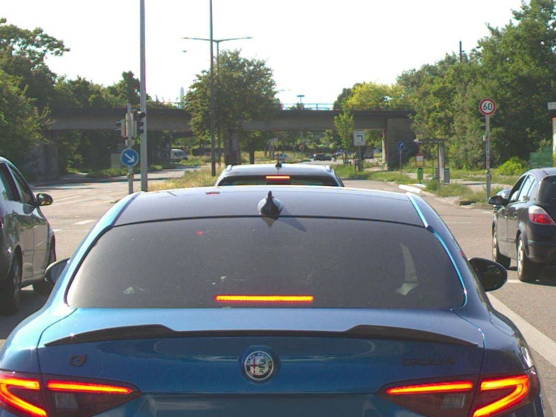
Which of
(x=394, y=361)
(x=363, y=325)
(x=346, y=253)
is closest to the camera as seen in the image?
(x=394, y=361)

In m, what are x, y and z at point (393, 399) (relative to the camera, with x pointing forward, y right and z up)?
(4.57, 0.32, -0.52)

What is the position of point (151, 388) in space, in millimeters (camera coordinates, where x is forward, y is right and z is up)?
(4594, -348, -491)

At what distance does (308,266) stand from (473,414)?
0.62 meters

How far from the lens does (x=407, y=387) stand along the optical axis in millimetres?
4577

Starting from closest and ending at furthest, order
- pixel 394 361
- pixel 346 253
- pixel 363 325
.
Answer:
1. pixel 394 361
2. pixel 363 325
3. pixel 346 253

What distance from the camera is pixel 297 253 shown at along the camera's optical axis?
517 centimetres

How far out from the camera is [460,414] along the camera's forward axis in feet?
15.2

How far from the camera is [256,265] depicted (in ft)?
15.4

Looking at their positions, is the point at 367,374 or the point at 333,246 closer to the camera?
the point at 367,374

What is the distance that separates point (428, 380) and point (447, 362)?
0.24 feet

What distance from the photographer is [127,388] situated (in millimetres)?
4628

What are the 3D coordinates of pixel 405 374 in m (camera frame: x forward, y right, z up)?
(4.60, 0.35, -0.46)

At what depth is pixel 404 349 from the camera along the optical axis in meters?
4.61

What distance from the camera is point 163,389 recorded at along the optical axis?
181 inches

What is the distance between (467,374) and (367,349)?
11.7 inches

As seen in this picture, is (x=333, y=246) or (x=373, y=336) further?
(x=333, y=246)

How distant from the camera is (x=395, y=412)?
4.59 m

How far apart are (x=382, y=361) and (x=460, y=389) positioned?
24cm

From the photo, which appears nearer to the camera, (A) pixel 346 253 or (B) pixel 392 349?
(B) pixel 392 349

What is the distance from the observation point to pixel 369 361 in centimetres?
457

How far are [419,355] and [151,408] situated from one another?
749 millimetres

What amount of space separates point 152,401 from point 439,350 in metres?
0.83
